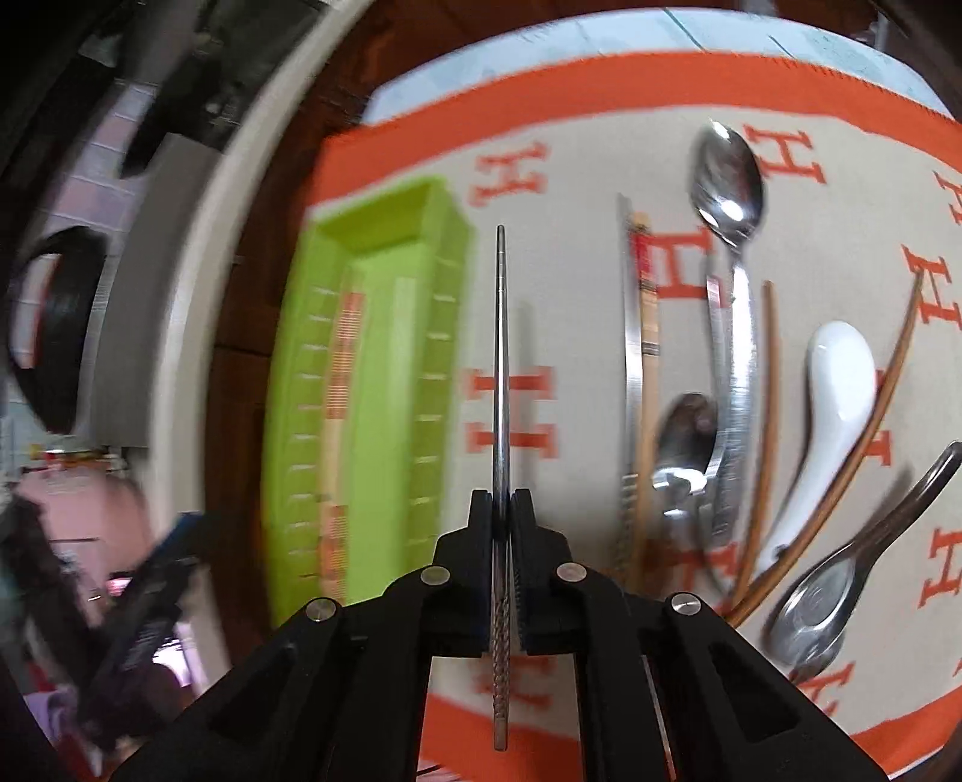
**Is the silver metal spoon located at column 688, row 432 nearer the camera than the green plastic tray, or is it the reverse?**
silver metal spoon

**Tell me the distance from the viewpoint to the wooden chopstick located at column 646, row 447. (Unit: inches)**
5.9

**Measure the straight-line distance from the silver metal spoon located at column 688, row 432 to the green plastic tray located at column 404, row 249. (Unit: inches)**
7.8

